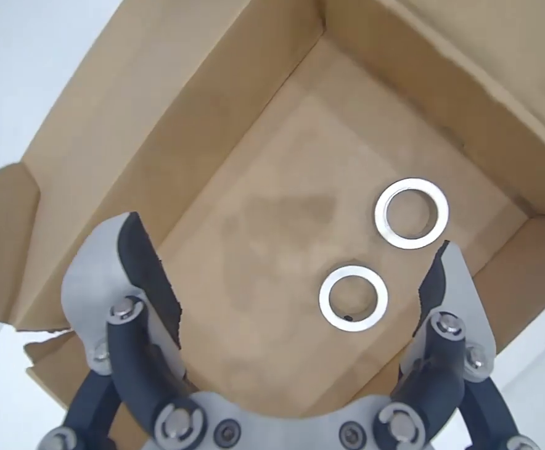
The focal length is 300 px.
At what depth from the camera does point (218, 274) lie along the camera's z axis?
24.4 centimetres

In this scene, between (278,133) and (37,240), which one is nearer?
(278,133)

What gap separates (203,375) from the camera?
25.3cm

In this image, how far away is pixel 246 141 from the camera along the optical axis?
230mm

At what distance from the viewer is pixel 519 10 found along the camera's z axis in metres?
0.187

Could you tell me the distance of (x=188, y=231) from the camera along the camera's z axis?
245mm

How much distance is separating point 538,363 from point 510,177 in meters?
0.151

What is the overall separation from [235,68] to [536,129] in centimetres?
17.0

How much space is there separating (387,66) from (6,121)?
1.578 feet

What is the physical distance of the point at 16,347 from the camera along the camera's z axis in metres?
0.290

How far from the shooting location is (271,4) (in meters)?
0.168

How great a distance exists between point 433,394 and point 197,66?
0.183m

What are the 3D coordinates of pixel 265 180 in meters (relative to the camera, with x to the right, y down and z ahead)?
(-0.005, -0.035, 0.231)

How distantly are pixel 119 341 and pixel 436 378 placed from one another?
0.076 metres

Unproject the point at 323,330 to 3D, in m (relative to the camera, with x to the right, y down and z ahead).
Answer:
(0.040, 0.084, 0.231)

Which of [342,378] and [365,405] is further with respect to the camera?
[342,378]

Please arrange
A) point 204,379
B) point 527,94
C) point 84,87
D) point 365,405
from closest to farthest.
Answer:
1. point 365,405
2. point 527,94
3. point 204,379
4. point 84,87

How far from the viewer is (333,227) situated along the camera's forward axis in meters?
0.224

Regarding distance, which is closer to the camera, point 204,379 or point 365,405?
point 365,405

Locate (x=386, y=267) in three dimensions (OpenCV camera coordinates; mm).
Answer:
(86, 32, 219)

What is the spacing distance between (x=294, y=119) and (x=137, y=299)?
18.1cm

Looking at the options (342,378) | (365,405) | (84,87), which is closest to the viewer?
(365,405)

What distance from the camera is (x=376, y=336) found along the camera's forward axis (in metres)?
0.224
